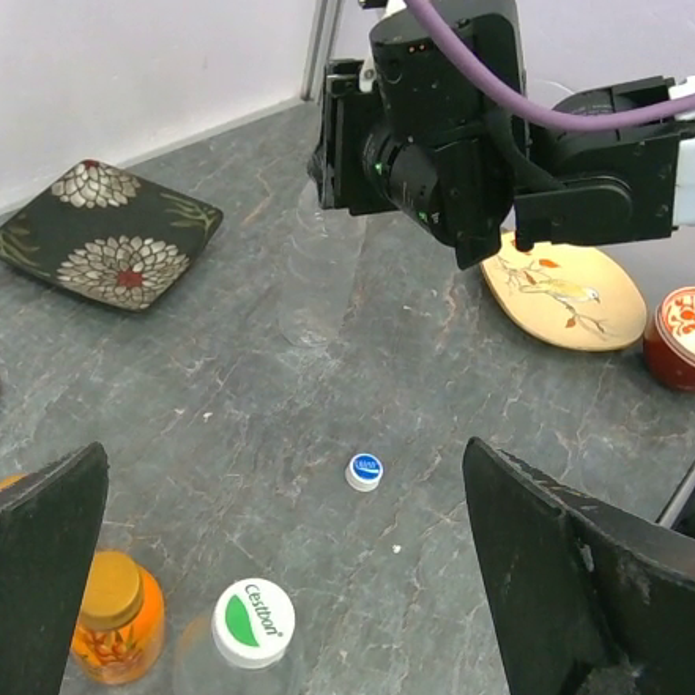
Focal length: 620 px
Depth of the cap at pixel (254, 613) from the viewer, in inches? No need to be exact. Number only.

9

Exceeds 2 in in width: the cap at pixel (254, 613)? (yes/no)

No

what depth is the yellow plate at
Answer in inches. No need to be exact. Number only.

29

